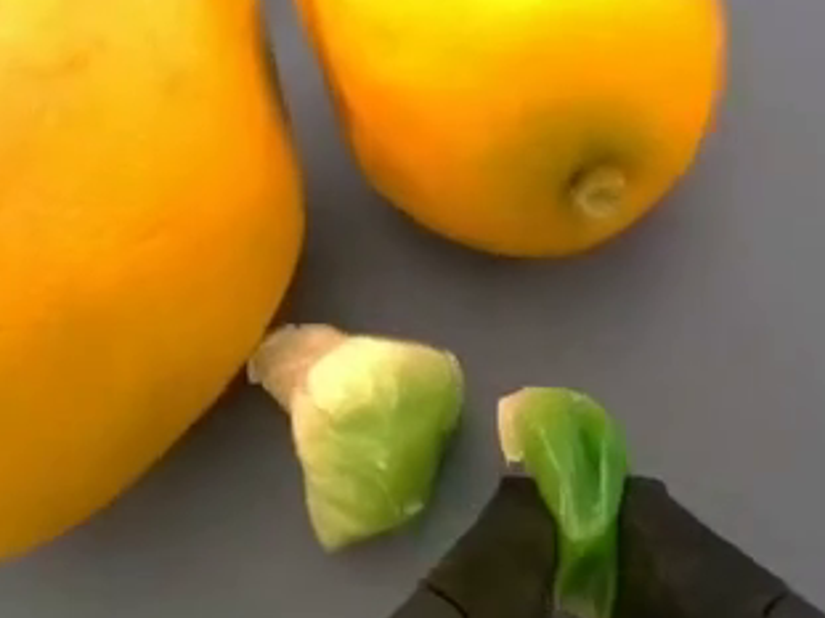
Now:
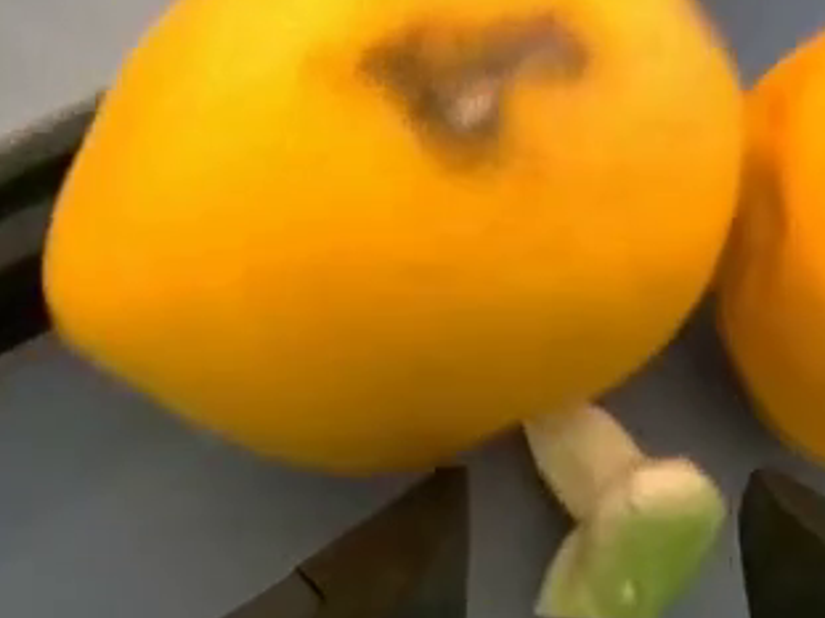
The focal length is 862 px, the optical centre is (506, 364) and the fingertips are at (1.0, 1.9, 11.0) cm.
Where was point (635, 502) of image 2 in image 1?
[318, 404]
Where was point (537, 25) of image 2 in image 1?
out of view
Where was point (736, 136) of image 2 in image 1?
[192, 25]
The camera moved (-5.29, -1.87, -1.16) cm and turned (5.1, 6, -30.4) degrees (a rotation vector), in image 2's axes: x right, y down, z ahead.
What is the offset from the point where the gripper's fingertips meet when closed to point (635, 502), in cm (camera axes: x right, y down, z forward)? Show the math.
In image 1: (318, 404)
Lens distortion: small
Corrected for the turn = (318, 404) rotated by (-5.1, -6, 30.4) degrees = (210, 352)
Shift in x = 210 - 635 = -425 px
Pixels from centre = 210 - 506 = -296 px
Depth = (focal length * move right - pixels from centre * move ahead) / shift = (862 * (-5.29) - (-296) * (-1.16)) / (-425) = (-4559.98 - 343.36) / (-425) = -4903.34 / (-425) = 11.5 cm
Right of the camera = (x - centre x) * depth / focal length = (635 - 506) * 11.5 / 862 = 1.7 cm
Down from the camera = (y - centre y) * depth / focal length = (502 - 364) * 11.5 / 862 = 1.8 cm
From the fingertips = (right, down, depth) - fingertips = (1.7, 1.8, 11.5) - (1.0, 1.9, 11.0) = (0.7, -0.1, 0.5) cm
Would the fingertips close on that exact spot? maybe
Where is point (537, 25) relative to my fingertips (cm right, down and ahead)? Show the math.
In image 1: out of view, so can't triangulate
Depth by eye: about 9.0 cm
Right of the camera = (x - centre x) * depth / focal length = (537 - 506) * 9.0 / 862 = 0.3 cm
Down from the camera = (y - centre y) * depth / focal length = (25 - 364) * 9.0 / 862 = -3.5 cm
From the fingertips = (right, down, depth) - fingertips = (0.3, -3.5, 9.0) - (1.0, 1.9, 11.0) = (-0.7, -5.4, -2.0) cm
Would the fingertips close on that exact spot? no
